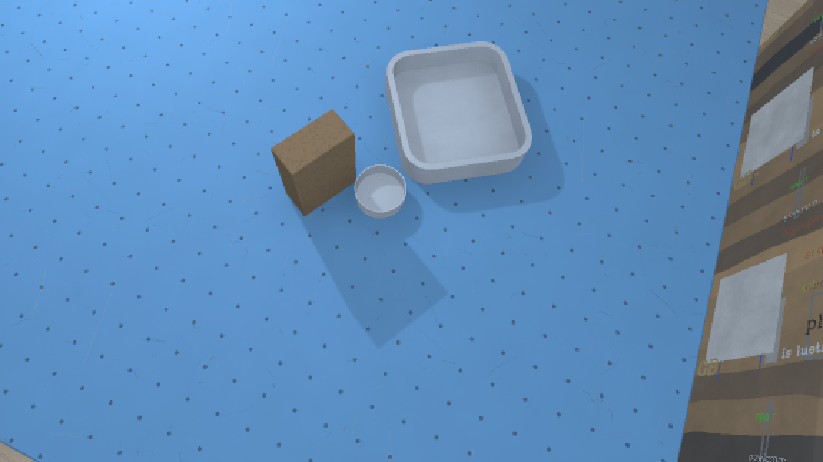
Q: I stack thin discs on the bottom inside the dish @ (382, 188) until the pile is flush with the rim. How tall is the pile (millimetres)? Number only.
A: 15
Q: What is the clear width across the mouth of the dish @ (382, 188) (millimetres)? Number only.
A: 51
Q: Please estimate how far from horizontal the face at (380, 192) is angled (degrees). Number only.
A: 0
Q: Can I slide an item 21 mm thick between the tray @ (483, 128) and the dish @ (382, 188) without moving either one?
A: No
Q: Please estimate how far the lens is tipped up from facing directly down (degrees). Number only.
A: 21
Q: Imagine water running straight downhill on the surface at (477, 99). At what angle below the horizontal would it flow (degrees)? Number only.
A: 0
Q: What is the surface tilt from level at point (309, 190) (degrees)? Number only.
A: 90
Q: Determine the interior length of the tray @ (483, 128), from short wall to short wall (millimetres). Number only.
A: 137
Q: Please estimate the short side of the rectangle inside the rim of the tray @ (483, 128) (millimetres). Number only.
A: 122
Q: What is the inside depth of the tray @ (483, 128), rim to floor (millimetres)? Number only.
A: 26
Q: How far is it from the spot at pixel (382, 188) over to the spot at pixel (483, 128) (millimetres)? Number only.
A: 132
